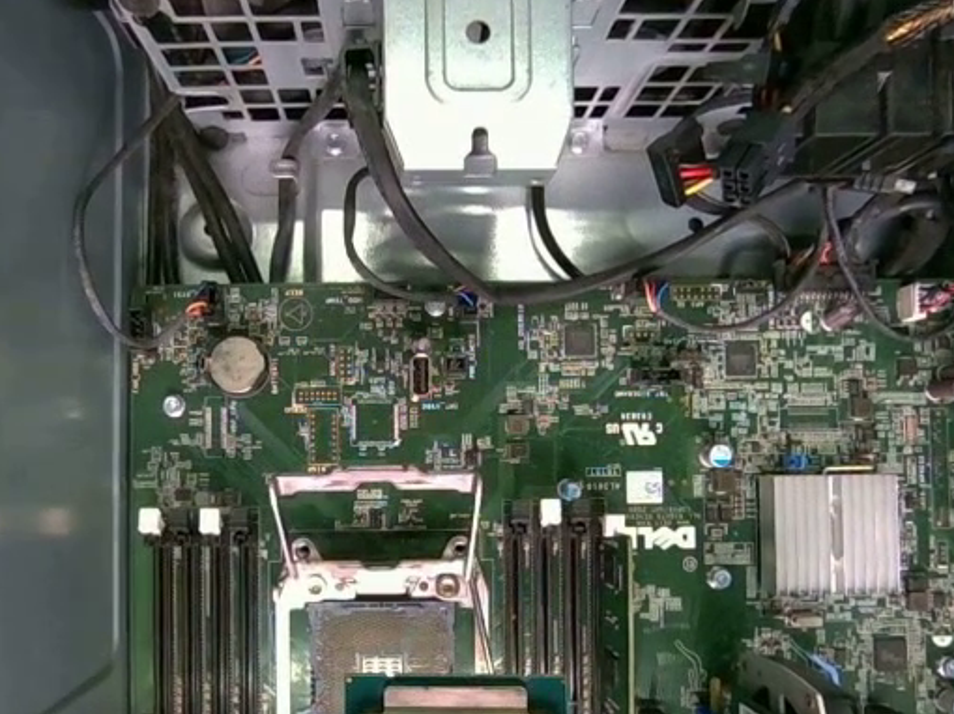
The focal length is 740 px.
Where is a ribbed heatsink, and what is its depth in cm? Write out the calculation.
Position in the image: (827, 531)
Endpoints: (759, 539), (901, 534)
Apparent size = sqrt((901 - 759)**2 + (539 - 534)**2) = 142 px
Actual size ~ 4.7 cm
Depth = focal length * actual size / apparent size = 740 * 4.7 / 142 = 24.5 cm
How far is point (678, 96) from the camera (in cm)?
25.8
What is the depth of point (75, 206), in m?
0.228
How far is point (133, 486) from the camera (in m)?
0.266
